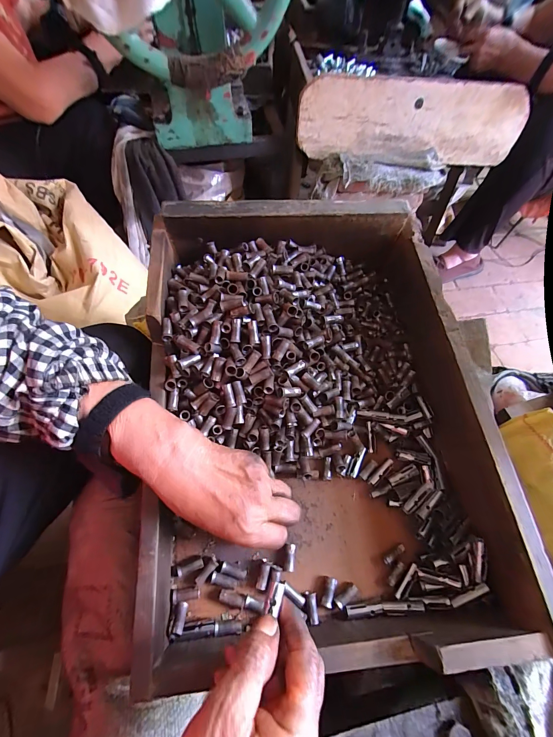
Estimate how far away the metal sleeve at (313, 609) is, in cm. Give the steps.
Endpoints: (309, 592), (314, 626)
Actual size ≈ 3.3 cm
Size in the image = √((314 - 309)² + (626 - 592)²) = 34 px
Focal length ≈ 310 px
Depth = focal length × actual size / size in the image = 310 × 3.3 / 34 = 30.1 cm
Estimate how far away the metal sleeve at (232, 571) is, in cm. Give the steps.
Endpoints: (218, 565), (246, 576)
Actual size ≈ 3.0 cm
Size in the image = √((246 - 218)² + (576 - 565)²) = 30 px
Depth = focal length × actual size / size in the image = 310 × 3.0 / 30 = 31.0 cm
